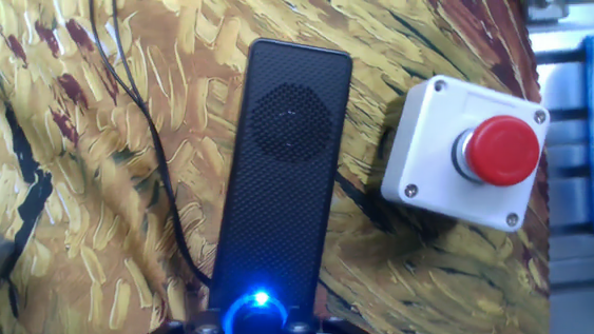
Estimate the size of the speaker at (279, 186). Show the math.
True size: about 13.8 cm
Edge pixels: (262, 292), (303, 45)
Apparent size = sqrt((303 - 262)^2 + (292 - 45)^2) = 250 px
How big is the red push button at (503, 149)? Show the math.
True size: about 3.3 cm
Edge pixels: (487, 183), (519, 119)
Apparent size = sqrt((519 - 487)^2 + (183 - 119)^2) = 72 px
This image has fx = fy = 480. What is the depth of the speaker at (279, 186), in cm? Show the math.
Distance = focal length * true size / apparent size = 480 * 13.8 / 250 = 26.5 cm
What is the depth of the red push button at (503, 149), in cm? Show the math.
Distance = focal length * true size / apparent size = 480 * 3.3 / 72 = 22.0 cm
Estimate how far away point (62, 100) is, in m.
0.301
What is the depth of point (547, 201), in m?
0.324
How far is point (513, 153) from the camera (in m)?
0.227
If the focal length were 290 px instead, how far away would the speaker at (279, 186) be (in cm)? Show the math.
Distance = focal length * true size / apparent size = 290 * 13.8 / 250 = 16.0 cm
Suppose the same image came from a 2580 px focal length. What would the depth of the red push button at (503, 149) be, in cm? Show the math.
Distance = focal length * true size / apparent size = 2580 * 3.3 / 72 = 118.2 cm
